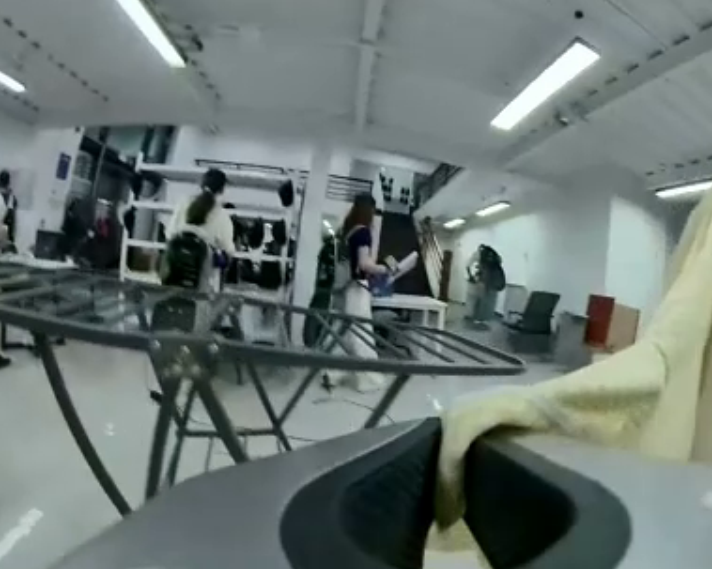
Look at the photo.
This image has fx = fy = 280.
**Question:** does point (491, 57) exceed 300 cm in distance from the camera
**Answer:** No.

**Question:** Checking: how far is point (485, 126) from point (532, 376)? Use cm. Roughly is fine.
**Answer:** Just about 303 cm.

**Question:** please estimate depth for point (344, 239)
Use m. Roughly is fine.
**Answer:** Somewhere near 2.30 m.

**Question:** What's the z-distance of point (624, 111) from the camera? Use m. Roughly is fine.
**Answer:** It's roughly 1.65 m from the lens.

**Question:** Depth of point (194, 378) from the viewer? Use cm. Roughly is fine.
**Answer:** It's 36 cm away.

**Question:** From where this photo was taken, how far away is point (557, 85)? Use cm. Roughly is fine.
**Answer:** Maybe 136 cm.

